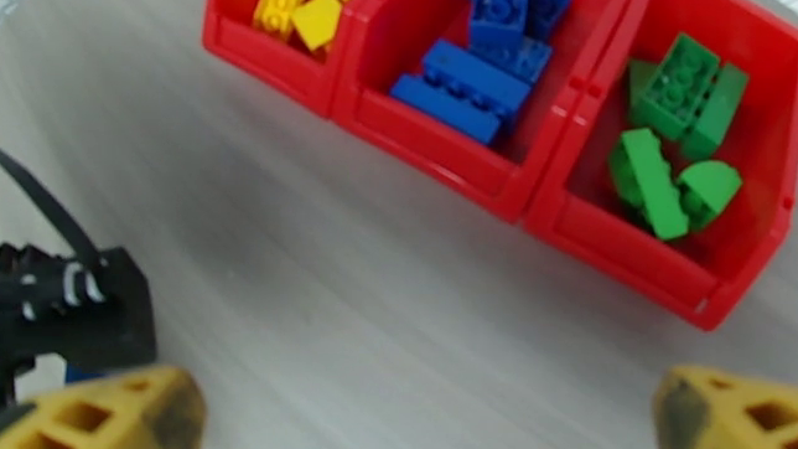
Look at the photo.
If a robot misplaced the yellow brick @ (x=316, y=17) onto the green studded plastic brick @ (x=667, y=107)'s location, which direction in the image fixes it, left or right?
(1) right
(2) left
2
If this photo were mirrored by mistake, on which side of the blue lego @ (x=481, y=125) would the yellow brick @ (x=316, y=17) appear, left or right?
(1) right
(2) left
1
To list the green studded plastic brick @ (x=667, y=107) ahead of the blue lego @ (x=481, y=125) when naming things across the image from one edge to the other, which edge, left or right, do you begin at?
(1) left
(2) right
2
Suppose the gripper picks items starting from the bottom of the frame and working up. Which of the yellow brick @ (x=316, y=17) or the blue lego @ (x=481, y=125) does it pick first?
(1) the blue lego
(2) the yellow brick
1
